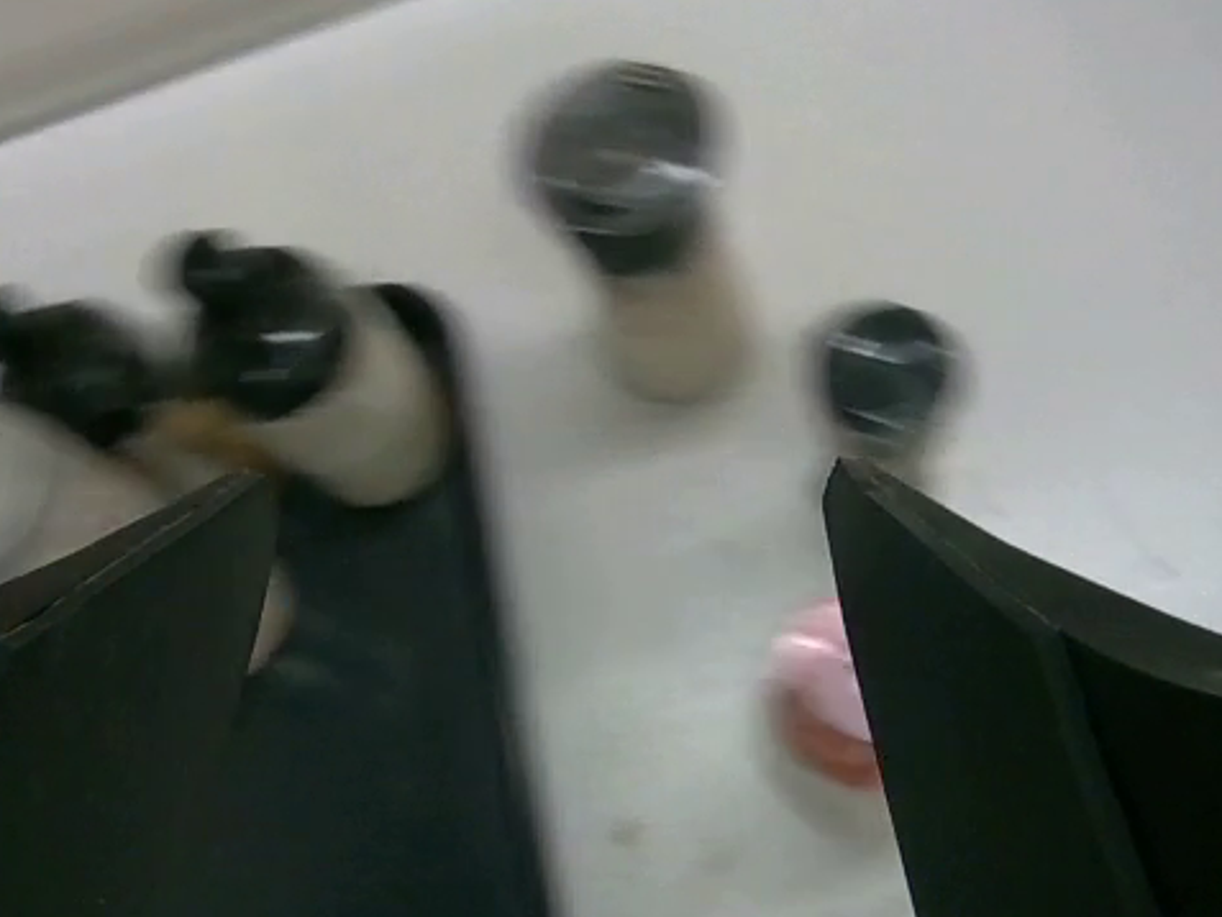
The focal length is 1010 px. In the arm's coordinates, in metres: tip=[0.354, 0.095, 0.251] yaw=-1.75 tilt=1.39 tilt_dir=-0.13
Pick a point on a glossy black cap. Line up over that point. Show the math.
Glossy black cap: pixel (618, 152)
Spot straight below the gripper: (742, 739)
Gap right in the image ≈ -0.008 m
Gap up in the image ≈ 0.152 m
Image right, in the arm's axes = (cos(yaw), sin(yaw)) = (cos(-1.75), sin(-1.75)) = (-0.178, -0.984)
Image up, in the arm's axes = (-sin(yaw), cos(yaw)) = (0.984, -0.178)
Move = gap right × image right + gap up × image up = -0.008 × (-0.178, -0.984) + 0.152 × (0.984, -0.178) = (0.151, -0.019) m
Goal = tip + move = (0.354, 0.095) + (0.151, -0.019) = (0.505, 0.076) m
Length of the move = √(0.151² + (-0.019)²) = 0.152 m
Lined up before moving (within 0.02 m)? 0.152 ≥ 0.02, so no
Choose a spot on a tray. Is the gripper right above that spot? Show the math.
Tray: pixel (375, 826)
Spot straight below the gripper: (742, 739)
Gap right in the image ≈ -0.134 m
Gap up in the image ≈ -0.024 m
Image right, in the arm's axes = (cos(yaw), sin(yaw)) = (cos(-1.75), sin(-1.75)) = (-0.178, -0.984)
Image up, in the arm's axes = (-sin(yaw), cos(yaw)) = (0.984, -0.178)
Move = gap right × image right + gap up × image up = -0.134 × (-0.178, -0.984) + (-0.024) × (0.984, -0.178) = (0.000, 0.136) m
Goal = tip + move = (0.354, 0.095) + (0.000, 0.136) = (0.354, 0.231) m
Length of the move = √(0.000² + 0.136²) = 0.136 m
Lined up (within 0.02 m)? 0.136 ≥ 0.02, so no
